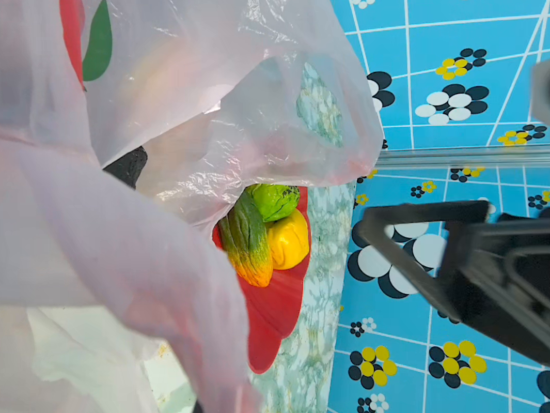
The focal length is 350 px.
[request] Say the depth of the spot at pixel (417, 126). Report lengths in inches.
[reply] 35.0 inches, roughly.
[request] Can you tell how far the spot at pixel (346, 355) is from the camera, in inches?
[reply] It's about 34.1 inches away.
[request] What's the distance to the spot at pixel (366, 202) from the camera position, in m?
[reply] It's about 1.000 metres away.
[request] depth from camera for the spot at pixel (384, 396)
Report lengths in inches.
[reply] The depth is 32.0 inches.
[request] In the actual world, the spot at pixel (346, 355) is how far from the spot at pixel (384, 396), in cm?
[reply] approx 10.0 centimetres
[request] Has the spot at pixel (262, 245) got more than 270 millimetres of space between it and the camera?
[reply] yes
